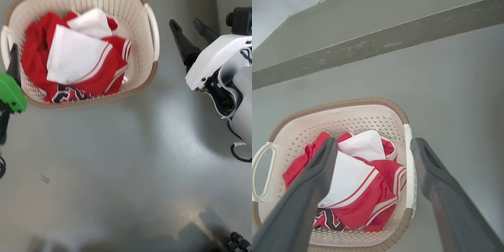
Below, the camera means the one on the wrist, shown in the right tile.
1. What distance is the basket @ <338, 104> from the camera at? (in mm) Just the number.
348
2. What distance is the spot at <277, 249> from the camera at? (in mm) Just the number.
52
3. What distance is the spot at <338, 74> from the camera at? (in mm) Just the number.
582
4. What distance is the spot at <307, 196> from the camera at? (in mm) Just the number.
71
